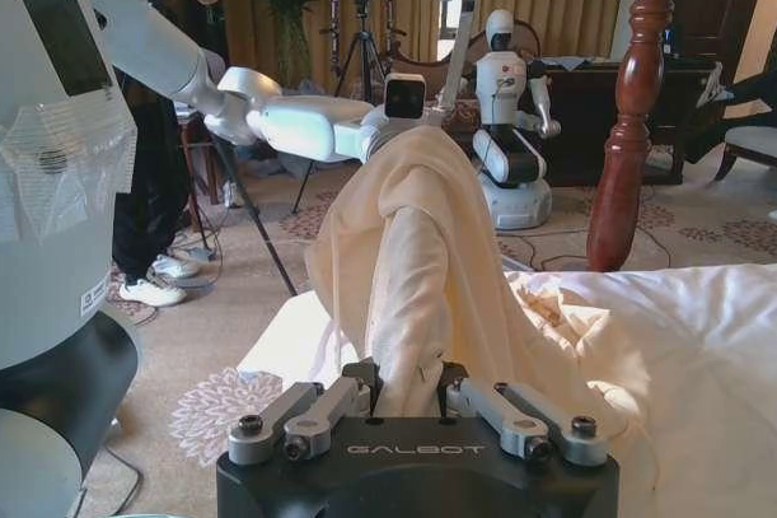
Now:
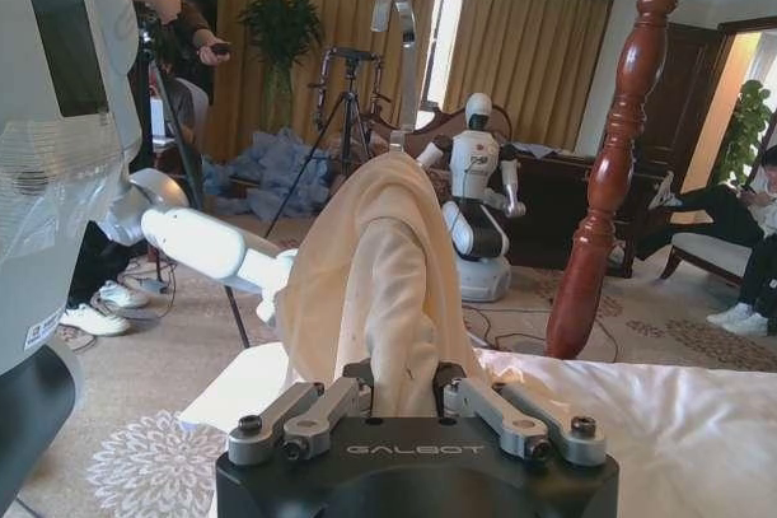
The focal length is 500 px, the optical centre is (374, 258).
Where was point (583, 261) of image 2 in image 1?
[617, 170]
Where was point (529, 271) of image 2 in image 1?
[571, 191]
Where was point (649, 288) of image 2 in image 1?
[702, 191]
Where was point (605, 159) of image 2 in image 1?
[632, 59]
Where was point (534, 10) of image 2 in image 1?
out of view
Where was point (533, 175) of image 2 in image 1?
[565, 89]
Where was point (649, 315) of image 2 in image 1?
[703, 219]
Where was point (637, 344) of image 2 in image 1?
[692, 250]
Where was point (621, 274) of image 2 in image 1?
[671, 181]
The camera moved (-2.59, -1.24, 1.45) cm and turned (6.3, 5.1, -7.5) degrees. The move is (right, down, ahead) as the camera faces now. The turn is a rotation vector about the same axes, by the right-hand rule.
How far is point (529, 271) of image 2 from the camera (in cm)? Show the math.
Same point in image 1: (571, 191)
Lens distortion: small
With the camera's turn undone = (571, 191) rotated by (-6.3, -5.1, 7.5) degrees = (524, 270)
Disparity in x = 524 - 529 = -5 px, too small to triangulate
Estimated depth: about 360.9 cm
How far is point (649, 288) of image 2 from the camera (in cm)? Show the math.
Same point in image 1: (702, 191)
Lens distortion: small
With the camera's turn undone = (702, 191) rotated by (-6.3, -5.1, 7.5) degrees = (643, 286)
Disparity in x = 643 - 649 = -6 px, too small to triangulate
Estimated depth: about 366.9 cm
